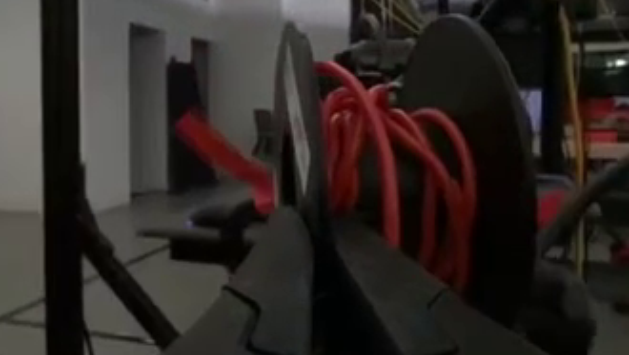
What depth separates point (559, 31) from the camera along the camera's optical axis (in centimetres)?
127.1

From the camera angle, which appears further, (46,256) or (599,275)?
(599,275)

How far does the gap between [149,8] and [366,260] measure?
5978 mm

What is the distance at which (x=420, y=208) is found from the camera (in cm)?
13.3

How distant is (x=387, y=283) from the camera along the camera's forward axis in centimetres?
7.6

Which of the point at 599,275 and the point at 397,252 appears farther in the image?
the point at 599,275

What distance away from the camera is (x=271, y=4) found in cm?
564.7

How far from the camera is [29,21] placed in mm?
5103

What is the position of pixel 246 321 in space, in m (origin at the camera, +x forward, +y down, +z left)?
(0.066, 0.015, 0.007)

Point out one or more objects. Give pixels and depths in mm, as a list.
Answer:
- dark spool (405,159): 135 mm

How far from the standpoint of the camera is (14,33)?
511.1 cm

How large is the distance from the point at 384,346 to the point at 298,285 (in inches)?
0.51

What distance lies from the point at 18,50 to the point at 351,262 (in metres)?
5.781

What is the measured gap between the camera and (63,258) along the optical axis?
2.256 ft

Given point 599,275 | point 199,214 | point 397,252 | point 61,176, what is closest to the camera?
point 397,252

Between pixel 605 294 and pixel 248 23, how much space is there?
376.3 cm

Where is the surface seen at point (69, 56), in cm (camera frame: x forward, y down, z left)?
(67.1, -13.6, 27.8)

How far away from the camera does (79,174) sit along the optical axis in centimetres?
69.1
